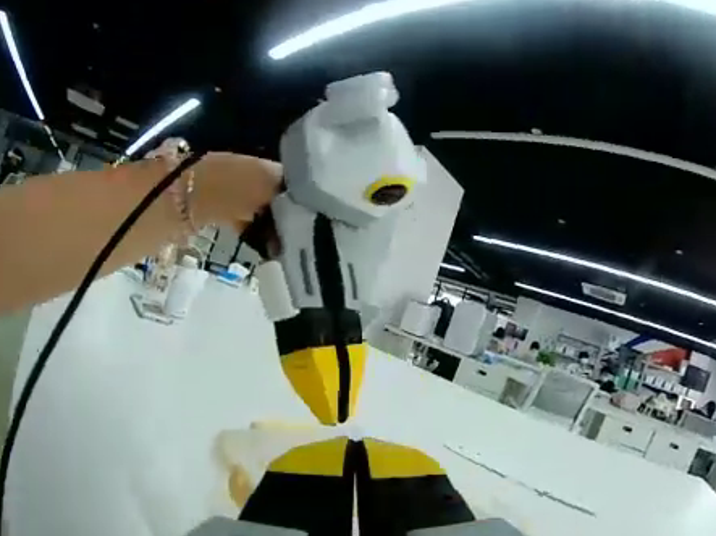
Input: Which sits closer to the camera, pixel (566, 352) or pixel (391, 425), in this frame?
Output: Looks like pixel (391, 425).
Input: How far from the camera would you say pixel (382, 29) is (feet)? No need to be exact.
Output: 7 ft.
Input: Depth ordering question: pixel (425, 201) in front of pixel (577, 65) relative to the camera? True or false?
Output: false
Input: Of the two, pixel (466, 456) and pixel (314, 228), which one is farther back?
Output: It would be pixel (466, 456).
Input: Quick check: how far is pixel (314, 228) from pixel (425, 201) (feet)? No need to be exact.
Output: Straight line: 11 ft.
Input: Taking depth into account, what's the distance between pixel (577, 65) and pixel (466, 456) (feet)? No need to be exact.
Output: roughly 8 ft
